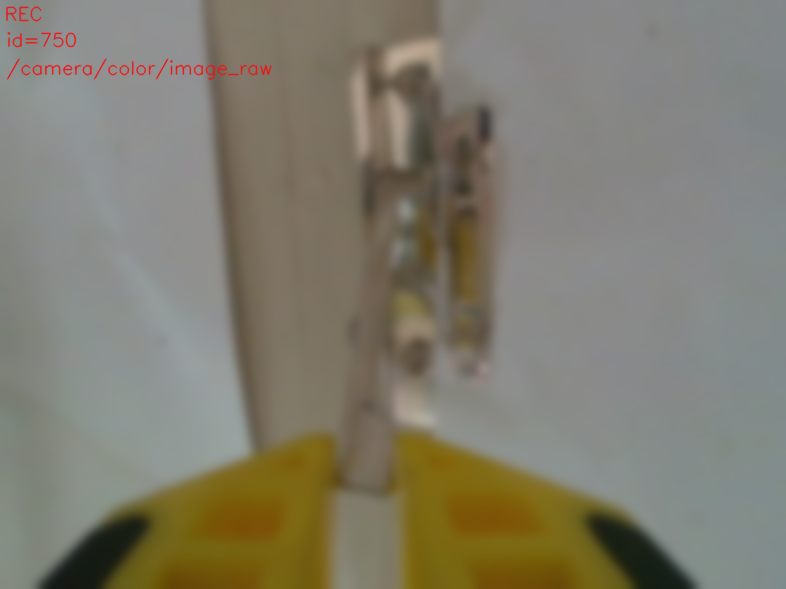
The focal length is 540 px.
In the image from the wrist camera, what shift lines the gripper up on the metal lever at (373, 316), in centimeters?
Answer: 0.1 right, 1.5 up
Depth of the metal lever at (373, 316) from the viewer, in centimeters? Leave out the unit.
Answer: 10.8
